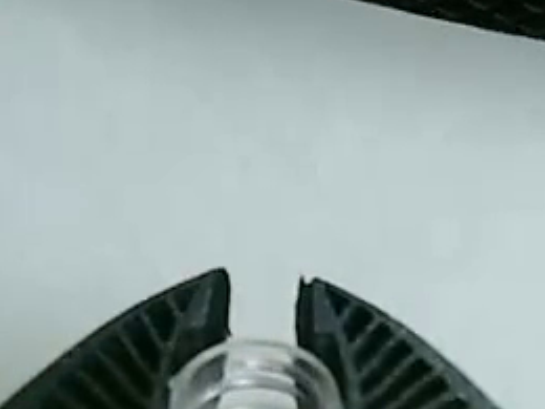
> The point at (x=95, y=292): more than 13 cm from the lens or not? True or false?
true
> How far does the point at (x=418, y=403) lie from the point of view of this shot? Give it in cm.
11.1 cm
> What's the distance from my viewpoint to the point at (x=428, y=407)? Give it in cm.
11.0 cm
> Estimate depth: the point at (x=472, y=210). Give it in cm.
35.2 cm
